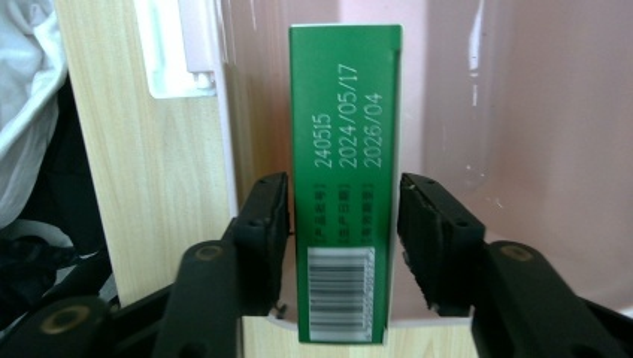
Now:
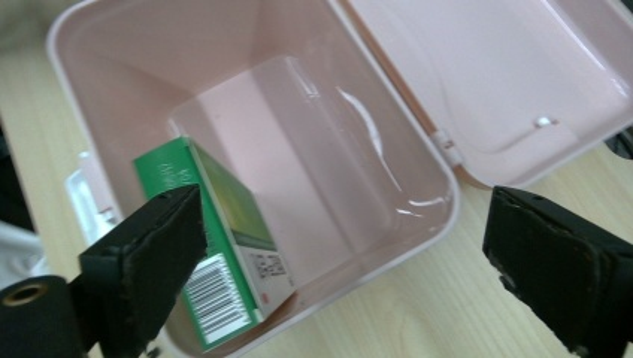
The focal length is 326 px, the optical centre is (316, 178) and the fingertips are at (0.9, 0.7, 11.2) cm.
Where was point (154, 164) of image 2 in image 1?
[328, 58]
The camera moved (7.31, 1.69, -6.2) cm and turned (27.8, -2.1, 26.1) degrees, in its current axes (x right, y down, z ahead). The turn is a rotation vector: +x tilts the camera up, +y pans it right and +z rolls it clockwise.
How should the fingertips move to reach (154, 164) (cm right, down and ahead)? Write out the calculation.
In image 1: (328, 58)
Lens distortion: small
Corrected for the turn = (328, 58) rotated by (-27.8, 2.1, -26.1) degrees = (323, 220)
Shift in x = 323 - 154 = 169 px
Pixels from centre = 323 - 316 = 7 px
Depth = (focal length · move right - pixels from centre · move ahead) / shift = (326 · 7.31 - 7 · (-6.2)) / 169 = (2383.06 - (-43.4)) / 169 = 2426.46 / 169 = 14.4 cm
Right of the camera = (x - centre x) · depth / focal length = (154 - 316) · 14.4 / 326 = -7.2 cm
Down from the camera = (y - centre y) · depth / focal length = (164 - 178) · 14.4 / 326 = -0.6 cm
From the fingertips = (right, down, depth) - fingertips = (-7.2, -0.6, 14.4) - (0.9, 0.7, 11.2) = (-8.1, -1.3, 3.2) cm
Between the fingers? no
